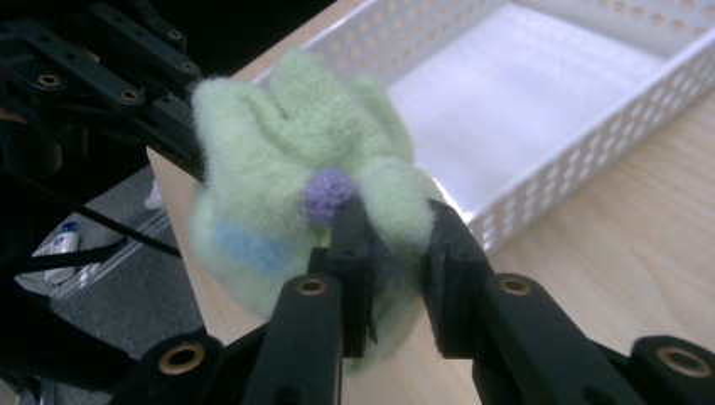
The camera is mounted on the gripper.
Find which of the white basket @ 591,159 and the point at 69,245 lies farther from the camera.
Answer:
point at 69,245
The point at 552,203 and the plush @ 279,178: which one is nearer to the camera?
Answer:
plush @ 279,178
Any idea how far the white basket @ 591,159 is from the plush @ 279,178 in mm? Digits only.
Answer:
193
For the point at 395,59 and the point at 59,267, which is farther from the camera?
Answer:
point at 59,267
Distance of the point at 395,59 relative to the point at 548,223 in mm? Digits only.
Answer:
202
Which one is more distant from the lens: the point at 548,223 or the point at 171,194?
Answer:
point at 171,194
